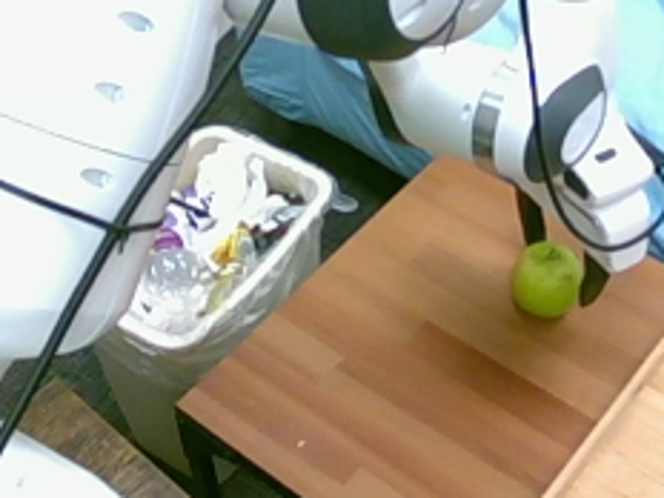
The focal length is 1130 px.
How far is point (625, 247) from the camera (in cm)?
98.3
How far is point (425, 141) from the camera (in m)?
0.914
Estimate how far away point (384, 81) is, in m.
0.870
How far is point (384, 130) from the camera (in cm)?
92.7
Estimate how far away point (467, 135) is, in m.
0.885
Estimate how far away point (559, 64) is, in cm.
86.8
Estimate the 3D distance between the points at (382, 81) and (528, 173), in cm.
13.4
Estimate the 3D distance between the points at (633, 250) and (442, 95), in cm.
23.8
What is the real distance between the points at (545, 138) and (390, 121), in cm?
13.1
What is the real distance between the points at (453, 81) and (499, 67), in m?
0.037
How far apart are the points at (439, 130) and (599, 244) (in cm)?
20.5
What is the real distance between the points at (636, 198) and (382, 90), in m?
0.249
